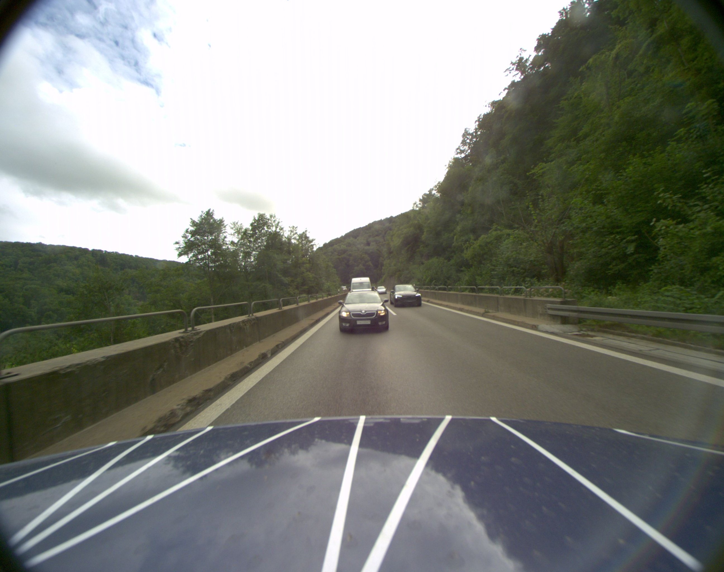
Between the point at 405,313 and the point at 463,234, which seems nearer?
the point at 405,313

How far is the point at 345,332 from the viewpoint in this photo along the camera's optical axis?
8935 millimetres

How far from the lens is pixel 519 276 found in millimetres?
14967

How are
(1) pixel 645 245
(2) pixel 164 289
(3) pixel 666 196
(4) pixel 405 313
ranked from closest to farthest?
(3) pixel 666 196 < (1) pixel 645 245 < (4) pixel 405 313 < (2) pixel 164 289

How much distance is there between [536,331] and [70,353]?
196 ft

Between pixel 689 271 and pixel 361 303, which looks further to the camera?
pixel 361 303

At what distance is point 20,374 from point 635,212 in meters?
75.2

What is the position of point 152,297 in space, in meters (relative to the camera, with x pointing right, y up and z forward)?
(-40.45, -1.68, 48.65)

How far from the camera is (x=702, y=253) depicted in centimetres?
668

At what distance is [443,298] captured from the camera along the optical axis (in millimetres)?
19380

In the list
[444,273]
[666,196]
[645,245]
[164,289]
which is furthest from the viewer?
[164,289]

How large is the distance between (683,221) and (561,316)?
5.65 metres

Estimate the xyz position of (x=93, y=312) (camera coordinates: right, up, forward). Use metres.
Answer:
(-43.98, -3.83, 41.39)

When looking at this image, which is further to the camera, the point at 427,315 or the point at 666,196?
the point at 427,315

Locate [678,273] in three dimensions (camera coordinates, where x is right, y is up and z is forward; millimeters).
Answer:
(9100, 432, 7339)

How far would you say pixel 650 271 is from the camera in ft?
30.1

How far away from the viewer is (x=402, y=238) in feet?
192

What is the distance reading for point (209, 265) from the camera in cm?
4687

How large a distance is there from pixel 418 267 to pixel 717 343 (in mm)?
45071

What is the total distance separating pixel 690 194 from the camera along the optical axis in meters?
8.26

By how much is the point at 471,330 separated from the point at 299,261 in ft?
178

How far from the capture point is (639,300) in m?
8.43

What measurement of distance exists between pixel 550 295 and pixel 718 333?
578cm
